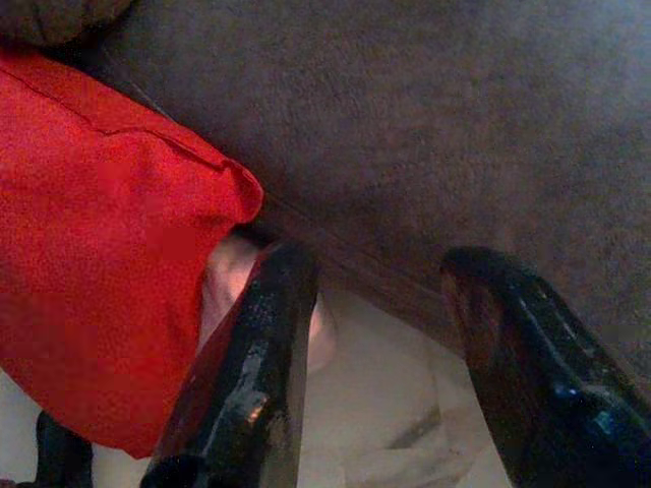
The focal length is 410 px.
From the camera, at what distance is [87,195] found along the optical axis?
0.21 metres

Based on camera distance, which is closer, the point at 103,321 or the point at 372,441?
the point at 103,321

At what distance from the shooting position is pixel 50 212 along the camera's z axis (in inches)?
8.37

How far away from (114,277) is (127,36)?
0.16 metres

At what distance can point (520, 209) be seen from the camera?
9.71 inches

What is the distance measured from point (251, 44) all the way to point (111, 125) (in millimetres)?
100

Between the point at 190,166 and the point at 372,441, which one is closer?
the point at 190,166

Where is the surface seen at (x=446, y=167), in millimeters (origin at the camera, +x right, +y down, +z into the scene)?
(72, -43, 246)

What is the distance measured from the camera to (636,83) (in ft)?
0.80

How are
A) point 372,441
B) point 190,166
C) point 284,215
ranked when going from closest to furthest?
point 190,166 → point 284,215 → point 372,441

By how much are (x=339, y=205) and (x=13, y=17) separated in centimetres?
21.3

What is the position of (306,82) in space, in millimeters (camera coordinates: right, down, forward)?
(-12, -97, 254)

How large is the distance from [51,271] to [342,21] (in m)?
0.22

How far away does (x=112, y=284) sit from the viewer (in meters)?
0.23

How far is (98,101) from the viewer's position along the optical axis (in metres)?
0.24

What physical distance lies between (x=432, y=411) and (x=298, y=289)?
629mm

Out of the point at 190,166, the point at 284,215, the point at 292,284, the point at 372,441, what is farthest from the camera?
the point at 372,441

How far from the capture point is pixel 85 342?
0.887 ft

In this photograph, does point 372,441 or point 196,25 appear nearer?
point 196,25

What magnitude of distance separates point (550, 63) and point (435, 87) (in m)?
0.07

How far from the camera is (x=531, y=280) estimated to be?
0.247 ft

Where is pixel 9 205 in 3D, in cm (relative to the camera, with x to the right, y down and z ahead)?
(-16.3, -1.7, 21.0)

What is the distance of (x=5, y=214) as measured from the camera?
210mm
